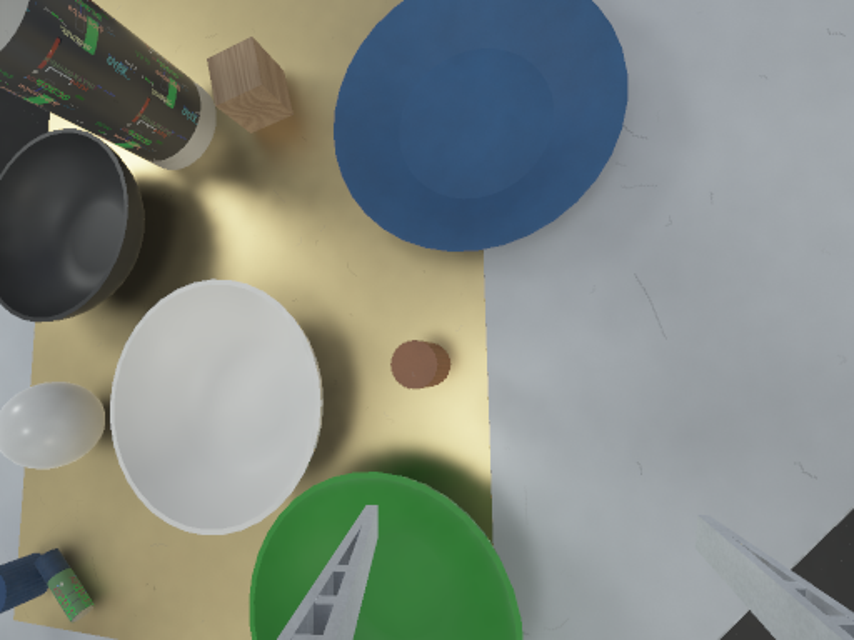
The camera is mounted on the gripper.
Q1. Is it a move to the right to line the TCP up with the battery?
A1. No.

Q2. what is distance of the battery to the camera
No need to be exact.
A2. 305 mm.

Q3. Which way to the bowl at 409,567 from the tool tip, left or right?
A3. Left.

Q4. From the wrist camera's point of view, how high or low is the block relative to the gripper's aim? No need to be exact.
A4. 187 mm up.

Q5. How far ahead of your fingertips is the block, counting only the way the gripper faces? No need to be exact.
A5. 161 mm.

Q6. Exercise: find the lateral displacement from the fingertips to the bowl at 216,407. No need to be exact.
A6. 175 mm to the left.

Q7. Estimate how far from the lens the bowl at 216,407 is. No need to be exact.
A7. 295 mm.

